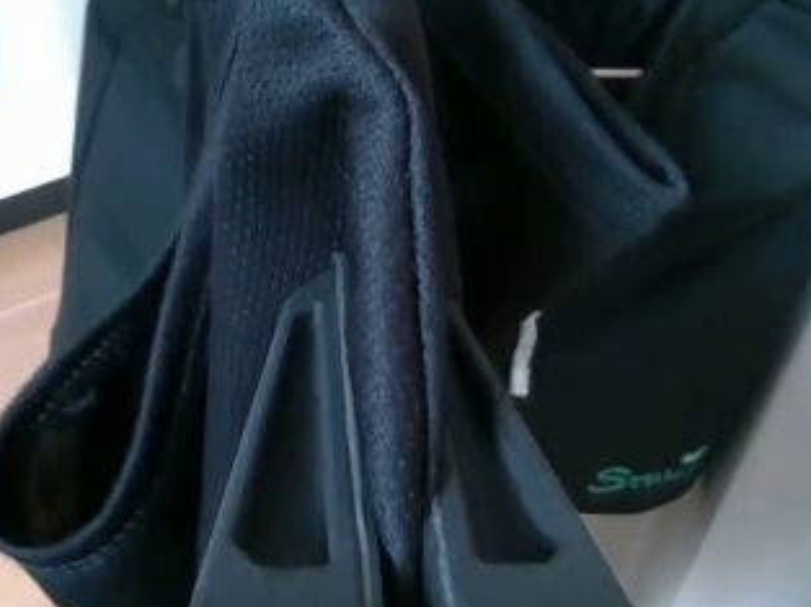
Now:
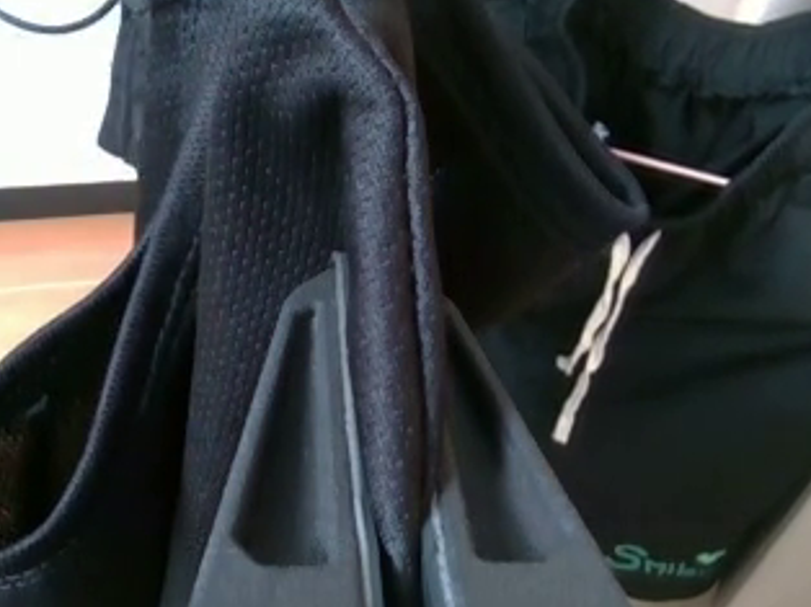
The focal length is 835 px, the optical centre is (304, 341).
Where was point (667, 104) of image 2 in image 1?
[538, 0]
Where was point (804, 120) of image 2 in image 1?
out of view
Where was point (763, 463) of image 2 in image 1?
[728, 353]
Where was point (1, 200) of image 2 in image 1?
out of view
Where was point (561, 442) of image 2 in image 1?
[520, 396]
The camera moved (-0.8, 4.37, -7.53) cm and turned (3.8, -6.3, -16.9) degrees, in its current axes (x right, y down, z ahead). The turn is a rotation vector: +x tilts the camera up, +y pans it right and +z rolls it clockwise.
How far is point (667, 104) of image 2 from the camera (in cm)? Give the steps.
In image 1: (538, 0)
Lens distortion: small
Without the rotation = (538, 0) rotated by (-3.8, 6.3, 16.9) degrees = (717, 146)
Parallax in x = 717 - 667 = 50 px
Pixels from centre = 717 - 304 = 413 px
Depth = (focal length × move right - pixels from centre × move ahead) / parallax = (835 × (-0.8) - 413 × (-7.53)) / 50 = (-668 - (-3109.89)) / 50 = 2441.89 / 50 = 48.8 cm
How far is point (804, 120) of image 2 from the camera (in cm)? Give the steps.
In image 1: out of view, so can't triangulate
Estimated depth ≈ 42.7 cm
